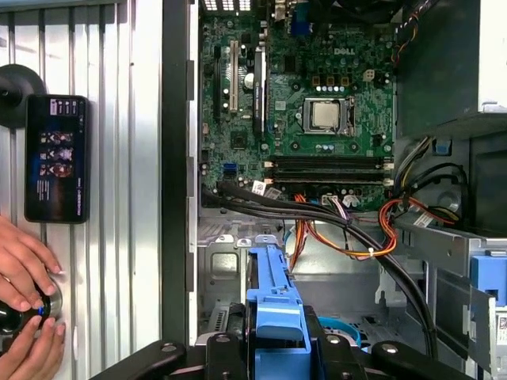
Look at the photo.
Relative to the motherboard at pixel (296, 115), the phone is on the left in the image.
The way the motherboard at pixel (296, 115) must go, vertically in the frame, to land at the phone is down.
